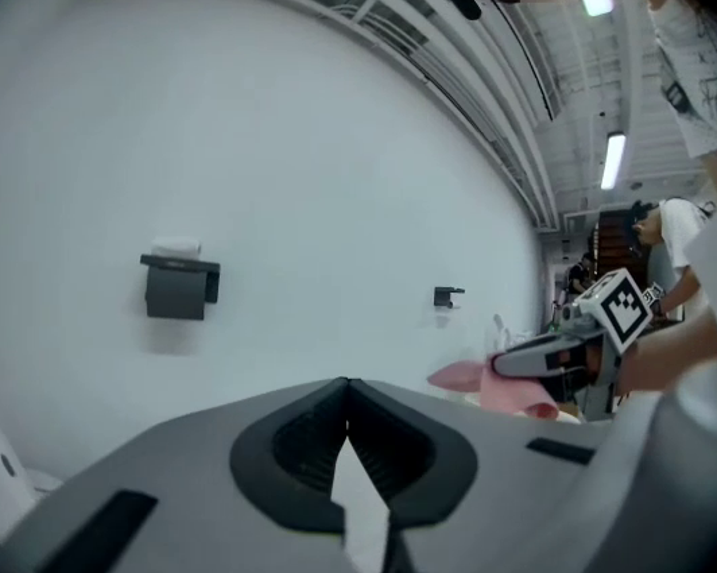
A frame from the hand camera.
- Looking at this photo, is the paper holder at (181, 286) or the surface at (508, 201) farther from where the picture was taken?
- The surface at (508, 201)
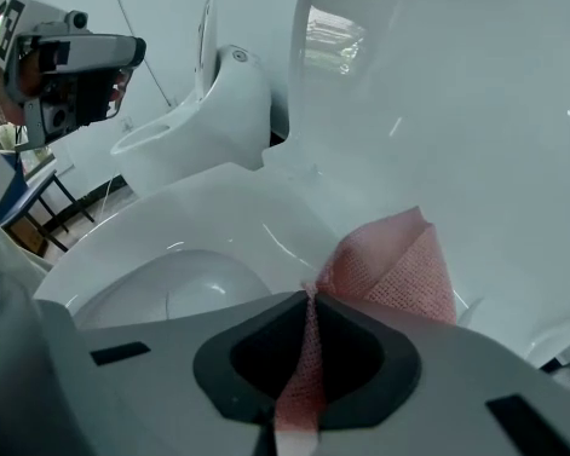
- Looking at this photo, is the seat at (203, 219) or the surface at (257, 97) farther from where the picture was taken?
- The surface at (257, 97)
